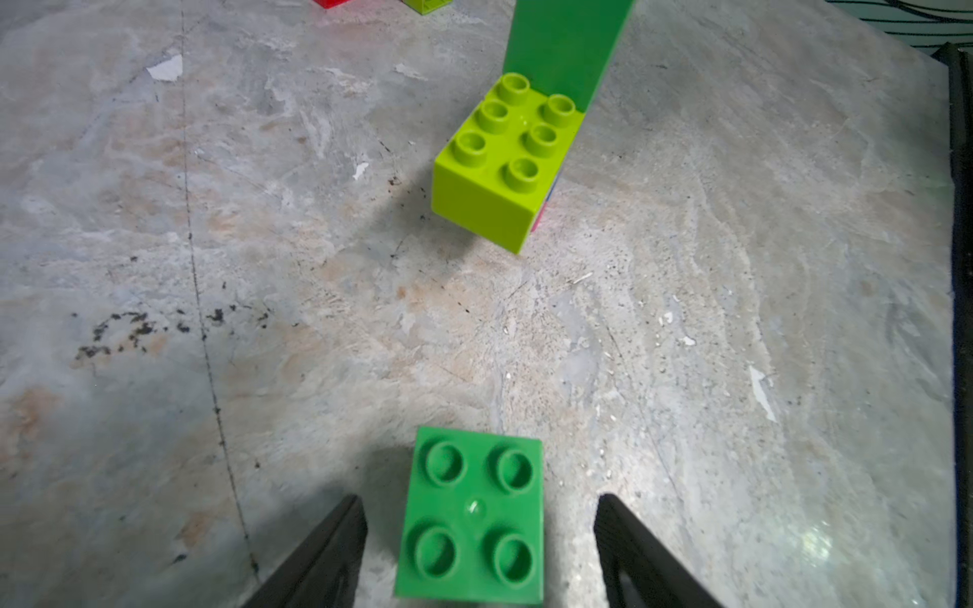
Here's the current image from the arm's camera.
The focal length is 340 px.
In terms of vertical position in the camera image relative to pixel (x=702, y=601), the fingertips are further up.
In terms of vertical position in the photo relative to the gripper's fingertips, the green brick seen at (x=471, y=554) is further down.
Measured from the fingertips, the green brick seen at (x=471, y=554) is 2.3 cm away.
